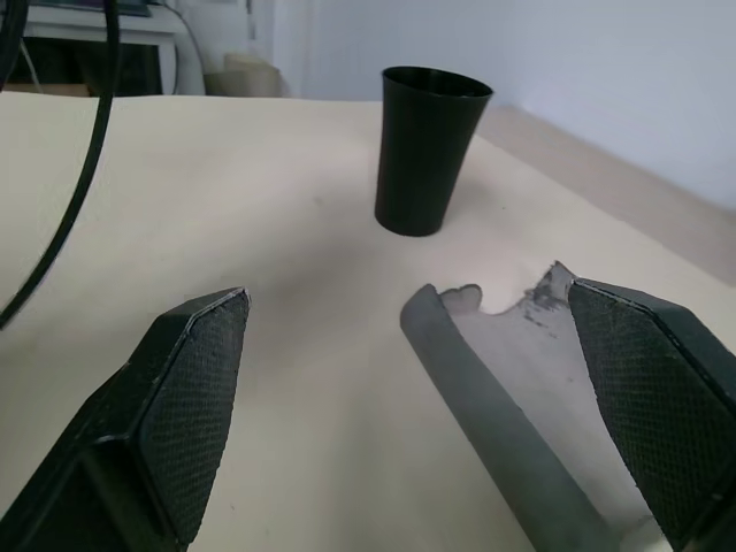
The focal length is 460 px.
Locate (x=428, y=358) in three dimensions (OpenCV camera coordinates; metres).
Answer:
(0.035, 0.044, 0.243)

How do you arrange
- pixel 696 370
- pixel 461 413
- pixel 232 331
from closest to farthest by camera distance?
pixel 696 370 → pixel 232 331 → pixel 461 413

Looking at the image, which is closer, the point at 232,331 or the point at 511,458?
the point at 232,331

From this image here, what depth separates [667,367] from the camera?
0.223ft

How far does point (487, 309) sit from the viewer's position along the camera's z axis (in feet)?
0.969

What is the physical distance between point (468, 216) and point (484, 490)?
0.858 ft

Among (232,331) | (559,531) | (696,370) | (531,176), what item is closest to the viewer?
(696,370)

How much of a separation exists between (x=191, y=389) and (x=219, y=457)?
0.065 feet

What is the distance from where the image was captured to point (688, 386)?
0.209 feet

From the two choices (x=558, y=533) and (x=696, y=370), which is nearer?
(x=696, y=370)

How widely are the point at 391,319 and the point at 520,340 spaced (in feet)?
0.257

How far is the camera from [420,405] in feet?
0.740

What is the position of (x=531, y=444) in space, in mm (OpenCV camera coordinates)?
(69, 69, 186)

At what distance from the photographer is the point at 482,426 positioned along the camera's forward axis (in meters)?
0.207

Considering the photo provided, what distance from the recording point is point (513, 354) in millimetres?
262

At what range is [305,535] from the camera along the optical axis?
0.164 m

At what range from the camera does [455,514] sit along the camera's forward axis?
18.0 cm

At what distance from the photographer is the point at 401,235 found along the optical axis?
1.194 ft

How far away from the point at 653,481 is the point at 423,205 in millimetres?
295

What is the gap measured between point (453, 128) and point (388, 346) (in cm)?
16.0

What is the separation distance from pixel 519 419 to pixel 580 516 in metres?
0.041

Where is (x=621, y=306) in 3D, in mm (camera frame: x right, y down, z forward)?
(46, 5, 80)

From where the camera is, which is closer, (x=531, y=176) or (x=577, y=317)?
(x=577, y=317)
